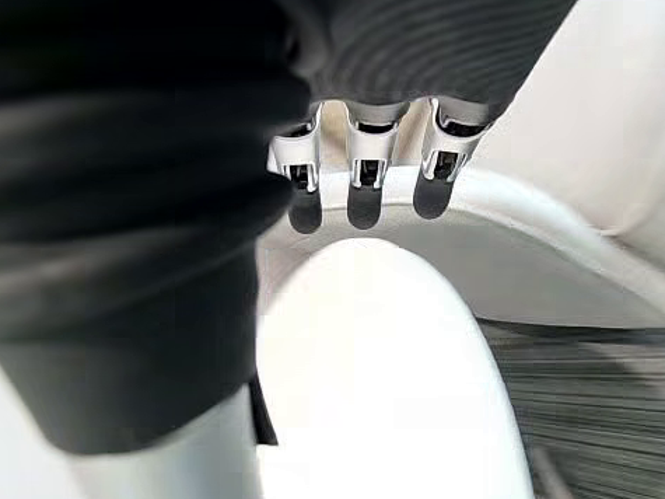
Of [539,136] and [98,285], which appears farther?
[539,136]

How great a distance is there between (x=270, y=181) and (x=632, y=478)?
737 mm

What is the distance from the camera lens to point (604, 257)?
1.434 ft

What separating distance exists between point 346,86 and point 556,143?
1.415 feet

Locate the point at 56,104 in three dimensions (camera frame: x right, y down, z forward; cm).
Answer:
(-2.7, -1.4, 4.1)

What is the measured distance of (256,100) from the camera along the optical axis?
0.172 feet

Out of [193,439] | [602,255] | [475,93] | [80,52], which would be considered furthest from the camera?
[602,255]

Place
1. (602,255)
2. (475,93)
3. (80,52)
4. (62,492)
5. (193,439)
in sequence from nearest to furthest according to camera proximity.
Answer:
(80,52) → (193,439) → (475,93) → (602,255) → (62,492)

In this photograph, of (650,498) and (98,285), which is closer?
(98,285)

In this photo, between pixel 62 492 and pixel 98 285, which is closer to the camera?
pixel 98 285

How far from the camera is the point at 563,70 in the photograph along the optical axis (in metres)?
0.452

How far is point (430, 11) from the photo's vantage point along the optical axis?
0.202ft

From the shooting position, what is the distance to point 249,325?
0.065 metres

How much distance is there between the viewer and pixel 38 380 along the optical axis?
5.3 cm

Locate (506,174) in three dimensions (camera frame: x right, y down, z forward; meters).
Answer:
(0.196, -0.085, 0.471)

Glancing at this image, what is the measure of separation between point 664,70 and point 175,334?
522 millimetres

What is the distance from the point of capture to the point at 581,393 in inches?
26.56

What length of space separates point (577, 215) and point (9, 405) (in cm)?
87.6

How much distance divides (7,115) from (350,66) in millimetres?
50

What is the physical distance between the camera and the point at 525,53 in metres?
0.078

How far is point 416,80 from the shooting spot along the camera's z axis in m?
0.080

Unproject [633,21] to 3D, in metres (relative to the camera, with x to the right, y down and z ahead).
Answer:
(0.304, -0.230, 0.413)
